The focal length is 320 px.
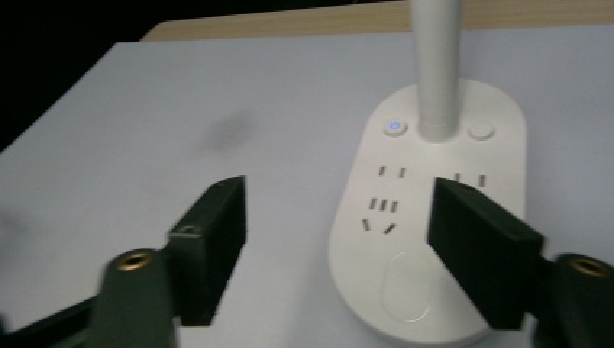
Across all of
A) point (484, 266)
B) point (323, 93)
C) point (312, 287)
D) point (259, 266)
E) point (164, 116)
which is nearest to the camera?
point (484, 266)

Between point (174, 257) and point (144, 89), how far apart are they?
0.44 m

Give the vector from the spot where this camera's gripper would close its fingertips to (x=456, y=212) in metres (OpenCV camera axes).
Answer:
(0.033, 0.002, -0.026)

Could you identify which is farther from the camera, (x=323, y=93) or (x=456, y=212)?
(x=323, y=93)

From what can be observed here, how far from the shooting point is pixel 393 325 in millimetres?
147

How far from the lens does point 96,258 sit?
0.28m

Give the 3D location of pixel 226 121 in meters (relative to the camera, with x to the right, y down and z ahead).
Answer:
(-0.083, -0.057, 0.330)

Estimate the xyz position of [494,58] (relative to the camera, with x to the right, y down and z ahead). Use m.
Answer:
(0.153, -0.094, 0.252)

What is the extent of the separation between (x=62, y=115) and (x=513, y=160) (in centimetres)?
59.0

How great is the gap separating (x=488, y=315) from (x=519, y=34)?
0.888 ft

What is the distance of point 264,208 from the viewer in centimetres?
25.1

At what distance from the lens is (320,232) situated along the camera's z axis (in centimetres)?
22.1

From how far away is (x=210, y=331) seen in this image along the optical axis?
20.9 centimetres

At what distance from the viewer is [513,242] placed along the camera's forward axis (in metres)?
0.07

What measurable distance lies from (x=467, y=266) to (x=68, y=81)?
0.73 m

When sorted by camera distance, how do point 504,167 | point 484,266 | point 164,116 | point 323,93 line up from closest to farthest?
point 484,266
point 504,167
point 323,93
point 164,116

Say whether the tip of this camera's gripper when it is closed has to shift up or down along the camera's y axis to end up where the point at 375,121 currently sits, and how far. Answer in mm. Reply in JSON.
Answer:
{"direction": "up", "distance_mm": 46}

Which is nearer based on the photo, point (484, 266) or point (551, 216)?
point (484, 266)

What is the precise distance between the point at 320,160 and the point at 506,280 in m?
0.19

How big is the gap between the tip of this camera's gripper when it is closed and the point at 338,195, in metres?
0.12

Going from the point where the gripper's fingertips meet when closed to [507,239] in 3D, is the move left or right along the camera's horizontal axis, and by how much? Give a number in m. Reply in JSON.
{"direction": "right", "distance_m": 0.035}

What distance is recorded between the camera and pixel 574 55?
229 mm

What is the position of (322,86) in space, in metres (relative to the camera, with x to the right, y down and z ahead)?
(0.016, -0.087, 0.308)

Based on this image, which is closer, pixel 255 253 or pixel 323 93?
pixel 255 253

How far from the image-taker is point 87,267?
0.28m

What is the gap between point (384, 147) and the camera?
8.13 inches

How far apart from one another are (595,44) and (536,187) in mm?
131
